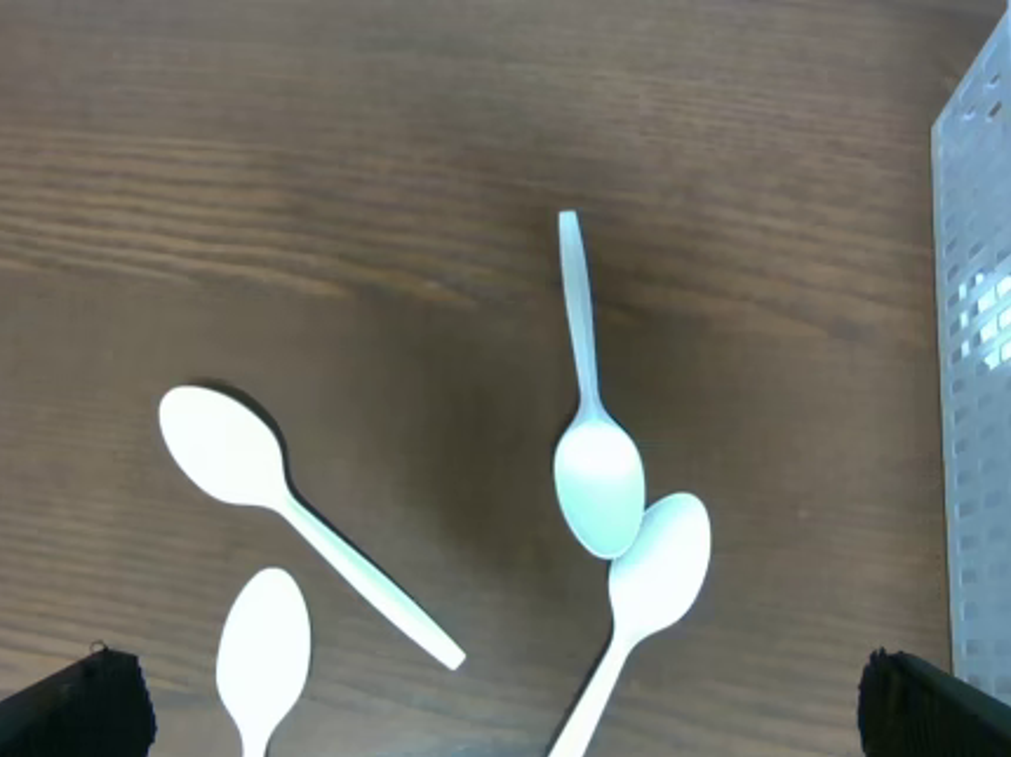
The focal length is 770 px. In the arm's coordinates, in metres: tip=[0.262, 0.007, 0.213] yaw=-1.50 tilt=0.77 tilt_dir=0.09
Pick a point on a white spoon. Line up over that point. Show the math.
White spoon: pixel (596, 461)
Where the gripper would land: (496, 680)
Gap right in the picture ≈ 0.040 m
Gap up in the picture ≈ 0.087 m
Picture right, in the arm's axes = (cos(yaw), sin(yaw)) = (cos(-1.50), sin(-1.50)) = (0.071, -0.997)
Picture up, in the arm's axes = (-sin(yaw), cos(yaw)) = (0.997, 0.071)
Move = gap right · picture right + gap up · picture up = 0.040 · (0.071, -0.997) + 0.087 · (0.997, 0.071) = (0.090, -0.034) m
Target = tip + move = (0.262, 0.007) + (0.090, -0.034) = (0.352, -0.027) m
Length of the move = √(0.090² + (-0.034)²) = 0.096 m
Lined up before the move (within 0.02 m)? 0.096 ≥ 0.02, so no
